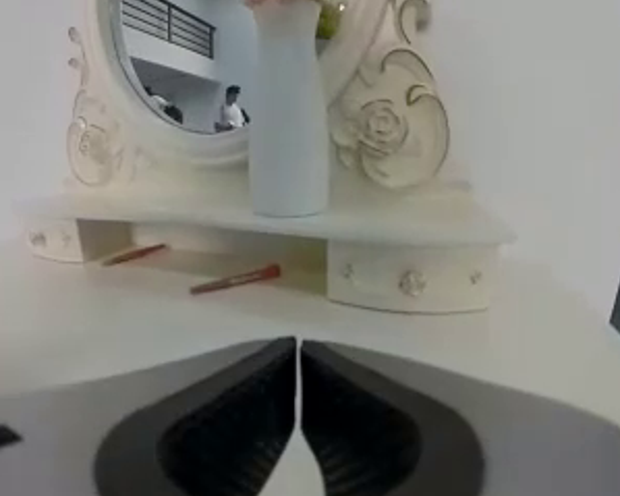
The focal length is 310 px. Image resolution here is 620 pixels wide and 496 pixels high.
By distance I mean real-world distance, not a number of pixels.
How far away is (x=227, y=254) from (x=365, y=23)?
0.38m

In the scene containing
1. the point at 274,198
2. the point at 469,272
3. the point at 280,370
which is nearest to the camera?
the point at 280,370

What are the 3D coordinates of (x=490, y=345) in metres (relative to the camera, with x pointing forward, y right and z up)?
(0.262, 0.161, -0.092)

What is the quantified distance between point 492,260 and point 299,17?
1.042 feet

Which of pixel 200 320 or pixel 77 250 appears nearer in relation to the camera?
pixel 200 320

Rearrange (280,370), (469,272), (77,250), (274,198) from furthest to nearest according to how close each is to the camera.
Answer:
(77,250), (274,198), (469,272), (280,370)

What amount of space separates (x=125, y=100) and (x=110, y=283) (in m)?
0.29

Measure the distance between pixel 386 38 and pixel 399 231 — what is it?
24.7 cm

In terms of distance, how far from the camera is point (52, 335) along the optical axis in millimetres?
271

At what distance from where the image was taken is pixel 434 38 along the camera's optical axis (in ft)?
1.05

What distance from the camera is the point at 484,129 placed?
0.35 m

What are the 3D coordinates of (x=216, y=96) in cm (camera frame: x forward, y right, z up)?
(43.4, -14.6, 23.0)

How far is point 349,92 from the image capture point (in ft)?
1.19

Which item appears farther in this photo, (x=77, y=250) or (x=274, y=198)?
(x=77, y=250)

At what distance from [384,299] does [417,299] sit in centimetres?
3.3

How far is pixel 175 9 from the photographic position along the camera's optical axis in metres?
0.40

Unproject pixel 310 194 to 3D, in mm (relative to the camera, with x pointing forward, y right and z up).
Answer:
(330, 0, 57)

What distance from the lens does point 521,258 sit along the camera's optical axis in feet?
1.30

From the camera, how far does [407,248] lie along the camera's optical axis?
0.29m

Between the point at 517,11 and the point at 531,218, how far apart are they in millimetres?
280

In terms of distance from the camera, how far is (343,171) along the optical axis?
15.94 inches

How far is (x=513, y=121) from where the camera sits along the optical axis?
0.34 m

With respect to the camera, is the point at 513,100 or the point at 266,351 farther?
the point at 513,100
